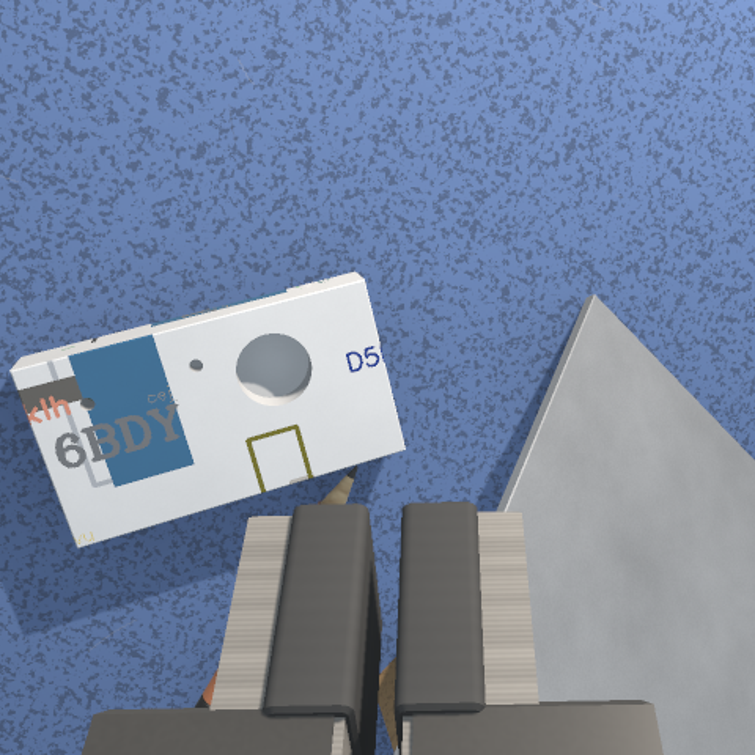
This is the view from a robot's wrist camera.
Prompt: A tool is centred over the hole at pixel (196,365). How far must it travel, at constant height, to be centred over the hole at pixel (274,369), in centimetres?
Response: 2.7

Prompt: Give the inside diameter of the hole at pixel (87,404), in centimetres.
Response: 0.5

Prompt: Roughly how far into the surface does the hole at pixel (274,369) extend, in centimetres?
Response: 1.1

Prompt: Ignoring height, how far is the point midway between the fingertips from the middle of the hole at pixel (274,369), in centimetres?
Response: 2.6

